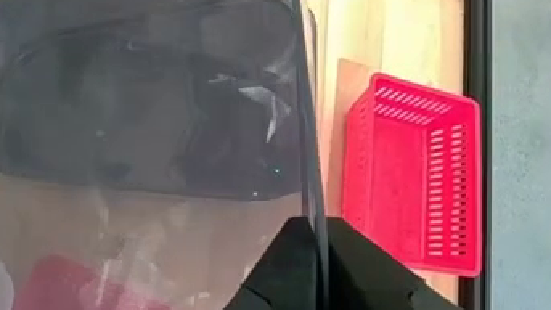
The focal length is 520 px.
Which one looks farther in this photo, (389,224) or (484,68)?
(484,68)

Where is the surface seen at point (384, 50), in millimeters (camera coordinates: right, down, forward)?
(105, -101, 509)

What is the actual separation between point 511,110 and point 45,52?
1576 mm

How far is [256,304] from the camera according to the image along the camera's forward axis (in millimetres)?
70

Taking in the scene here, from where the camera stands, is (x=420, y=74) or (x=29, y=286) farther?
(x=420, y=74)

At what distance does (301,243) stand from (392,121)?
1.344ft

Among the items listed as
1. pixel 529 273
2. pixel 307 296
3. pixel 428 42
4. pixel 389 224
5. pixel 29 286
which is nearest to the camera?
pixel 307 296

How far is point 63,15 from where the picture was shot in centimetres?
35.9

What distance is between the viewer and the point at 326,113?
1.534ft

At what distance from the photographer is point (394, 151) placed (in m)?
0.482

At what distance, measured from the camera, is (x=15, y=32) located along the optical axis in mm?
359

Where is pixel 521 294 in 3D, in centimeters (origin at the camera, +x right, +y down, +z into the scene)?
(69.1, 39.4, 147.3)

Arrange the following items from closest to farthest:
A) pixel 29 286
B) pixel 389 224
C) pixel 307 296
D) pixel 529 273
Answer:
1. pixel 307 296
2. pixel 29 286
3. pixel 389 224
4. pixel 529 273

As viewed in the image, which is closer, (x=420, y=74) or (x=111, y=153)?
(x=111, y=153)

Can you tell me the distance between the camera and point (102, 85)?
360 mm

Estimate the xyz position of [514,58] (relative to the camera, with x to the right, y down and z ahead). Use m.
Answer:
(0.777, -0.313, 1.709)

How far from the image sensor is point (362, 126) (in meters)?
0.440

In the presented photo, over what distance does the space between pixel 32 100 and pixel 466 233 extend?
355 mm

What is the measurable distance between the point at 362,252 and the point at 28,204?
321 millimetres

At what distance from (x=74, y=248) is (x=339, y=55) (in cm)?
28.4

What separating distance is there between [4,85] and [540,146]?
165.7 cm

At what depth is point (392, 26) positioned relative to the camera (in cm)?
51.9

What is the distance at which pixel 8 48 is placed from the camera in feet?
1.178
